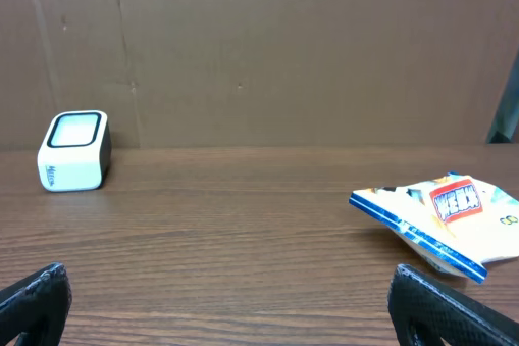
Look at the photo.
**Question:** Is the glossy packet at pixel x=467, y=227 located at the right of the gripper, in this picture?
(A) Yes
(B) No
**Answer:** (A)

**Question:** Estimate the camera's range to the glossy packet at pixel x=467, y=227.
(A) 9 inches
(B) 14 inches
(C) 22 inches
(D) 35 inches
**Answer:** (B)

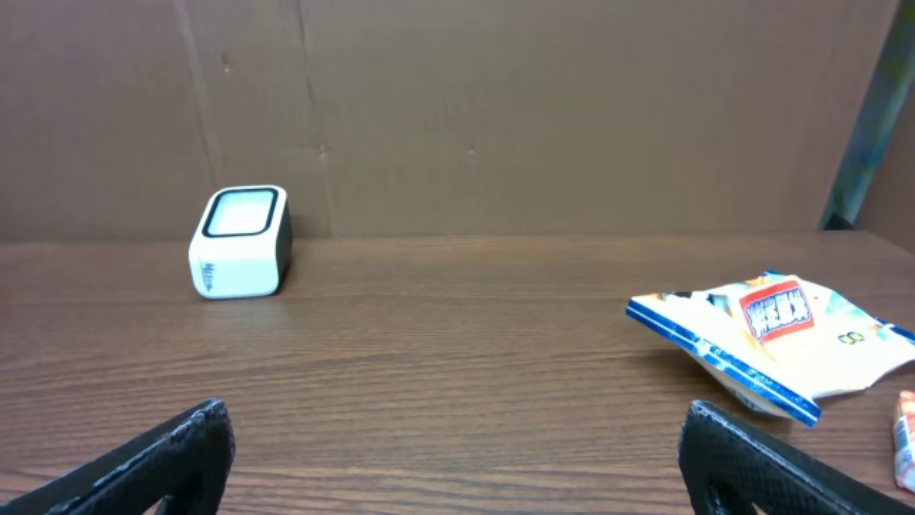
**Question:** Is the white barcode scanner at pixel x=239, y=251 located at the right of the gripper, in this picture?
(A) Yes
(B) No
**Answer:** (B)

**Question:** Estimate the camera's range to the white barcode scanner at pixel x=239, y=251.
(A) 41 inches
(B) 9 inches
(C) 19 inches
**Answer:** (C)

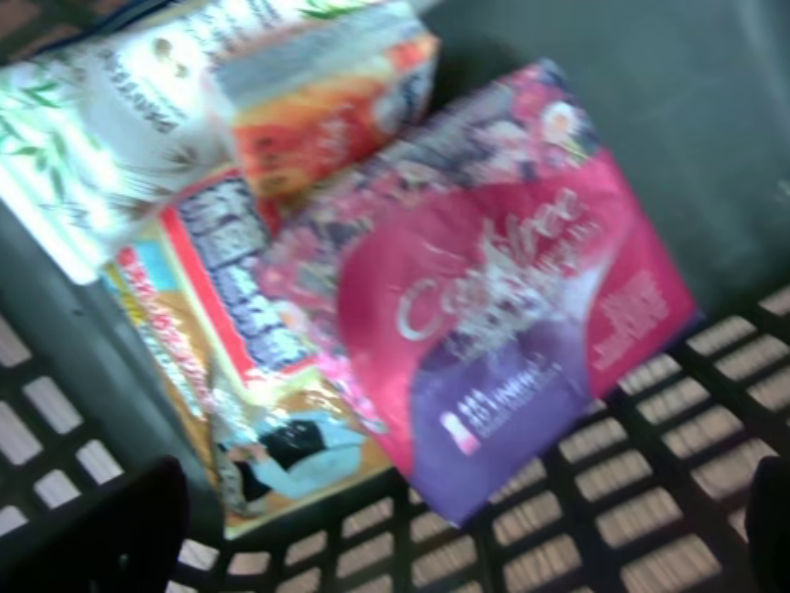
**Question:** Is the basket at pixel x=787, y=112 located at the right of the gripper, in this picture?
(A) Yes
(B) No
**Answer:** (A)

**Question:** Estimate the camera's range to the basket at pixel x=787, y=112.
(A) 5 inches
(B) 9 inches
**Answer:** (B)

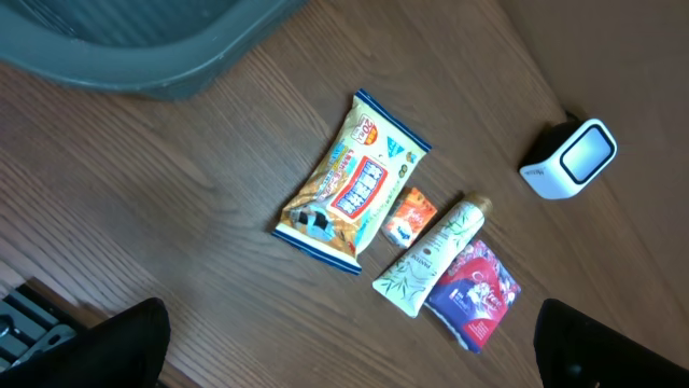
**Question:** Is the orange packet at pixel x=410, y=216 located at the right of the gripper, in this picture?
(A) Yes
(B) No
**Answer:** (A)

**Question:** Estimate the camera's range to the orange packet at pixel x=410, y=216.
(A) 40 inches
(B) 20 inches
(C) 28 inches
(D) 57 inches
**Answer:** (B)

